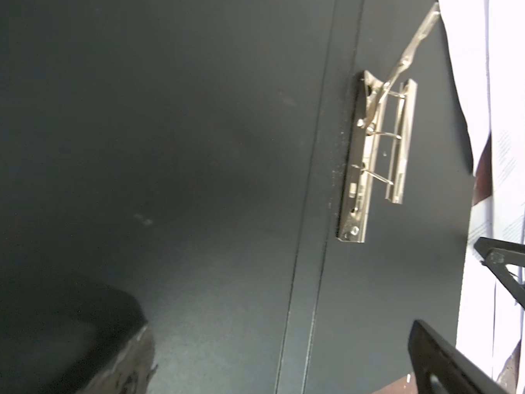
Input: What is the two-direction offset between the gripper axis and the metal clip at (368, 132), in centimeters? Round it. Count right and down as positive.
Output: 6, -4
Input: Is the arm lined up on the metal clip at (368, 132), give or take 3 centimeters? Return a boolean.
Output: False
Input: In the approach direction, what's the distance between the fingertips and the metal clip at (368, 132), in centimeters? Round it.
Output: 10
